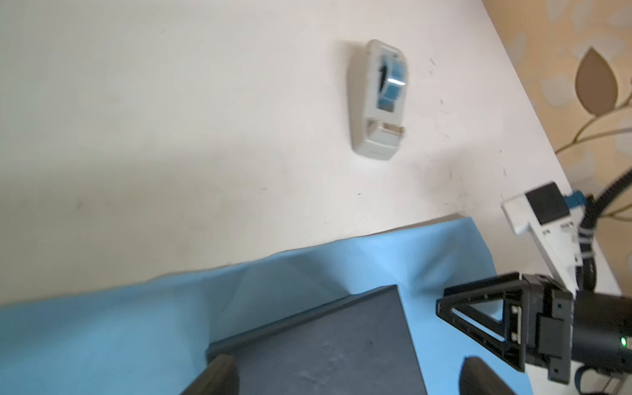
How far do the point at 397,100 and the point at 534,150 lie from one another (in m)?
0.321

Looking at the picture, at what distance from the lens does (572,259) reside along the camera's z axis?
0.218 meters

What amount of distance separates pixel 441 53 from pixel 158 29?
1.259ft

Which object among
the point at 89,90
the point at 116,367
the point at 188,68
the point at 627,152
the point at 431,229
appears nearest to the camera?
the point at 116,367

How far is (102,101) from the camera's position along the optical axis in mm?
256

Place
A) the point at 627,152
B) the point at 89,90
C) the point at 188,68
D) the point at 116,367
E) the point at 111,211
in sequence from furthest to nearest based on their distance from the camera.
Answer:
the point at 627,152 > the point at 188,68 > the point at 89,90 > the point at 111,211 > the point at 116,367

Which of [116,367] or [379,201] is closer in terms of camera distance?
[116,367]

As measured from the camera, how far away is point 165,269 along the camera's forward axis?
22.9 centimetres

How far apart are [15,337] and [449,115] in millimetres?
473

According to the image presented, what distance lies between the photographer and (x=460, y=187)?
14.31 inches

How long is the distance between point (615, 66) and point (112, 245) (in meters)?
0.729

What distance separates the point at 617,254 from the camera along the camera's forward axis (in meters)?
0.470

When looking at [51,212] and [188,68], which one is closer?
[51,212]

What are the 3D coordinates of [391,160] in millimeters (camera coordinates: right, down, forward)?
(92, -42, 337)

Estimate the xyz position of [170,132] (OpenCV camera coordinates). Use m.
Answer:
(-0.122, -0.052, 0.265)

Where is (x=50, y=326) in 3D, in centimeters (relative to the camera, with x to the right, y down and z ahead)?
(-16.6, 7.7, 20.0)

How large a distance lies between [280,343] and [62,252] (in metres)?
0.163

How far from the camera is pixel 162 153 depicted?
25.6cm

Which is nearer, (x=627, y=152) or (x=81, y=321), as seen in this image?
(x=81, y=321)

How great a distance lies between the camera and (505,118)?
45.2cm

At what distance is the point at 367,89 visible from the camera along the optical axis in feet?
1.009

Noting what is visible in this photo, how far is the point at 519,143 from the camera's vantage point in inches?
17.52

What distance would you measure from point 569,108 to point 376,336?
1.970 feet
